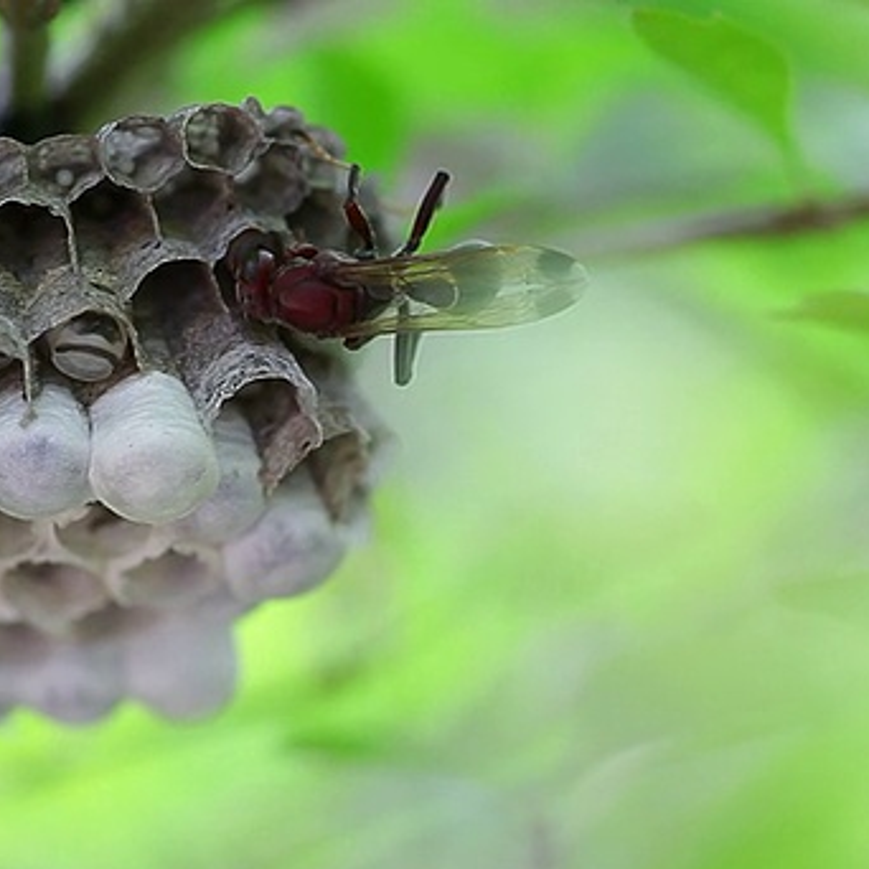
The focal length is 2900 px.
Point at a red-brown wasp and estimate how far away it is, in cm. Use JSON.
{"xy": [402, 283], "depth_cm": 15.3}
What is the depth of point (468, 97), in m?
0.222
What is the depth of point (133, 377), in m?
0.148
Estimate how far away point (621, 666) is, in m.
0.209
